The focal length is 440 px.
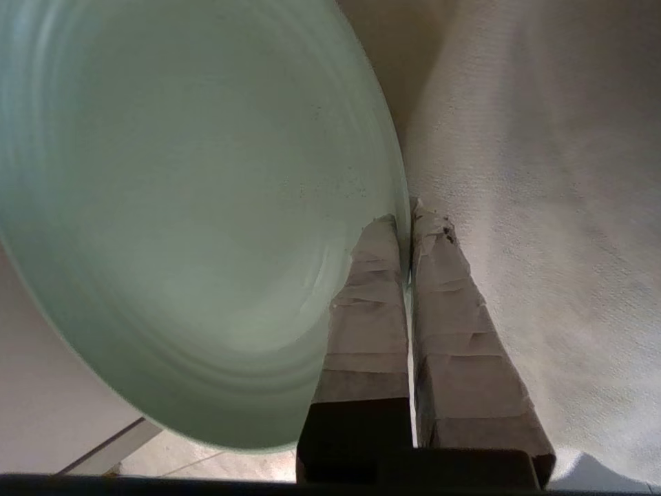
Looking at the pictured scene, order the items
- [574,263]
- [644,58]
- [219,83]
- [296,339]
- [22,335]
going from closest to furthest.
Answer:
[644,58] → [574,263] → [219,83] → [296,339] → [22,335]

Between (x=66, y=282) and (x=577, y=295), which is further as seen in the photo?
(x=66, y=282)

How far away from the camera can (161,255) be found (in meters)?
0.219

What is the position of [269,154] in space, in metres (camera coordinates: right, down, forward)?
(-0.023, -0.036, 0.173)

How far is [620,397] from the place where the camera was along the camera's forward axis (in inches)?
4.29

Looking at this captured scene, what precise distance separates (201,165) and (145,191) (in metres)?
0.036

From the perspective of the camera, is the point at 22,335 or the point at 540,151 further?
the point at 22,335

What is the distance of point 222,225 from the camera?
201 millimetres

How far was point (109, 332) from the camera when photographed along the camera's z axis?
8.92 inches

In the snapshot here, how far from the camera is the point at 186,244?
0.212m

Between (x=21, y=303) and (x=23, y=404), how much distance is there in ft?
0.180

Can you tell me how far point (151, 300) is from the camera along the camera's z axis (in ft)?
0.742

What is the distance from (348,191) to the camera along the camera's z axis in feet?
0.522

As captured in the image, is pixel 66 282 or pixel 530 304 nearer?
pixel 530 304

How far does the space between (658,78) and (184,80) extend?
15.8 centimetres

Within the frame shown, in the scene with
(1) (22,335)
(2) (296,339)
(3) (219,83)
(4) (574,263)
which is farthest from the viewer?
(1) (22,335)

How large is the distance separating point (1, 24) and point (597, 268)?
22.2 cm

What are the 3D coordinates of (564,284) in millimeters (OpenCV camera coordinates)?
(57, 9, 103)

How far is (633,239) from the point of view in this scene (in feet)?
0.293

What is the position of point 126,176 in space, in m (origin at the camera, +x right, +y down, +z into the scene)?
(-0.093, -0.033, 0.210)

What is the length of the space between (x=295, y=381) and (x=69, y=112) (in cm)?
15.4

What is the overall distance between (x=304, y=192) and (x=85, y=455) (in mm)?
225

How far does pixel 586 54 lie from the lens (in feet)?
0.266
